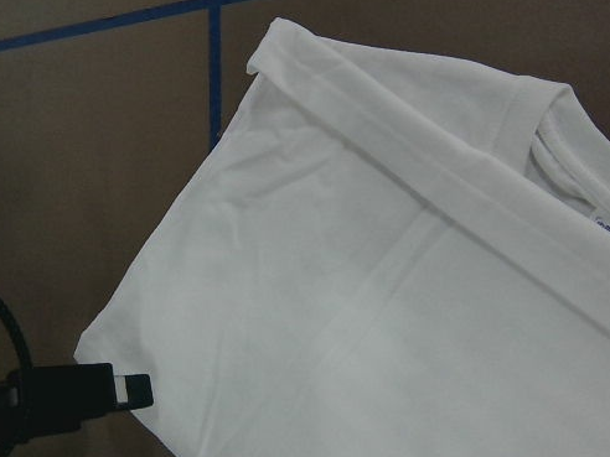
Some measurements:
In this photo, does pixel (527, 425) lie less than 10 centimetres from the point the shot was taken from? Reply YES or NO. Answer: NO
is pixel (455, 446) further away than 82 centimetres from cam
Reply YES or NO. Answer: NO
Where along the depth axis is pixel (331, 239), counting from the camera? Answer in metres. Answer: Estimated at 0.381 metres.
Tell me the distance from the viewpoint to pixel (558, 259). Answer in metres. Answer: Looks like 0.340 metres.
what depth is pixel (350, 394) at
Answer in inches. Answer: Looks like 14.4 inches.
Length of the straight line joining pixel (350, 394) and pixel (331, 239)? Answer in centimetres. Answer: The distance is about 10.1 centimetres.
